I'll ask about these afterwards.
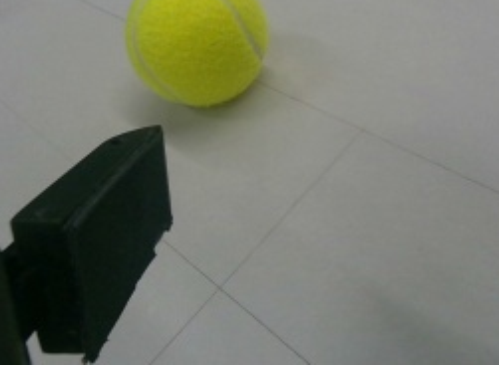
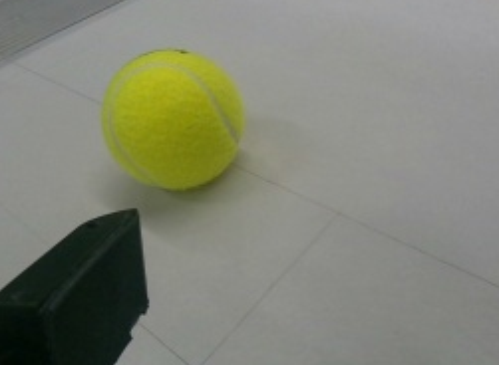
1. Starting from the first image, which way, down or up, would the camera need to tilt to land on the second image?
up
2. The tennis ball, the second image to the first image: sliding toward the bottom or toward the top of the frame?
toward the top
